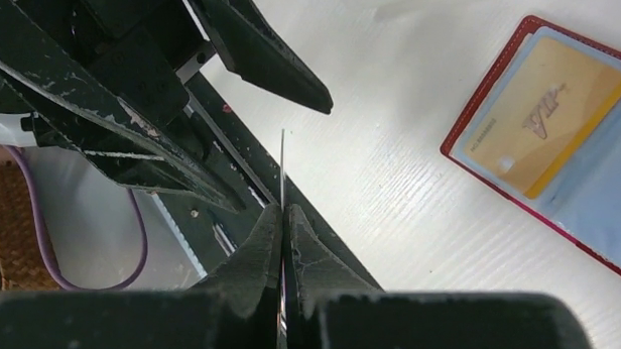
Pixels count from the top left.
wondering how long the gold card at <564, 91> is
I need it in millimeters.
I'd put the gold card at <564, 91> at 86 mm.

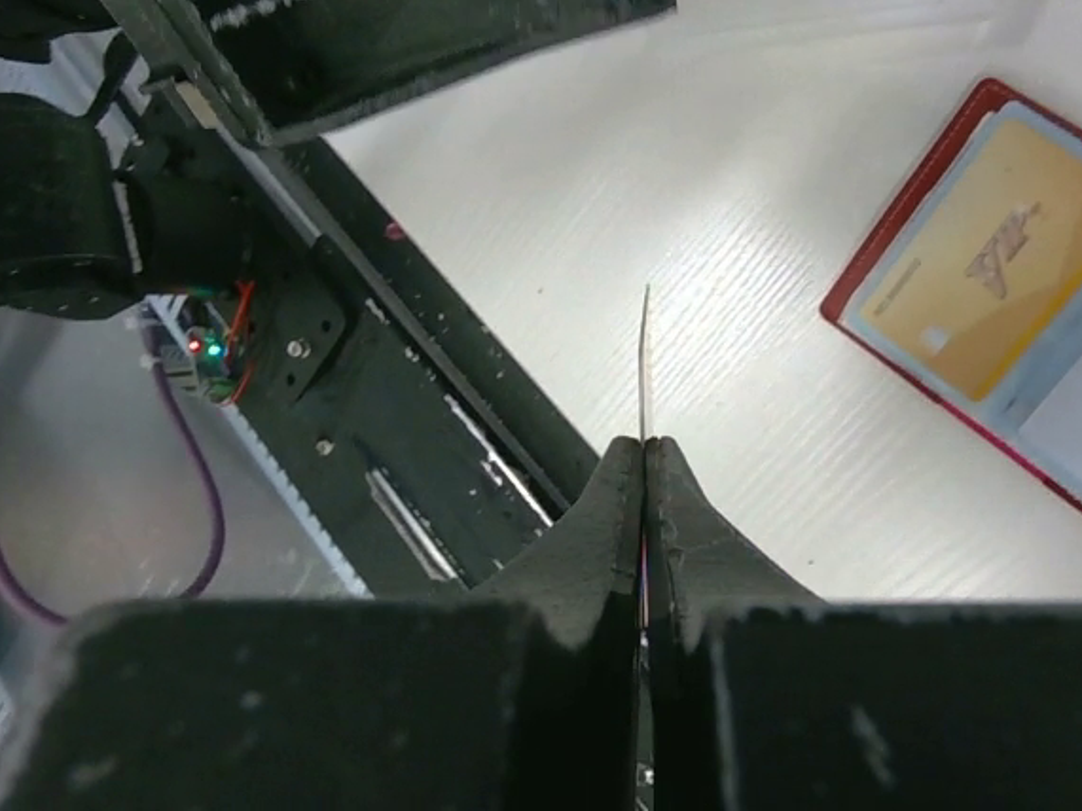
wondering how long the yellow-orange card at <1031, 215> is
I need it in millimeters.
I'd put the yellow-orange card at <1031, 215> at 87 mm.

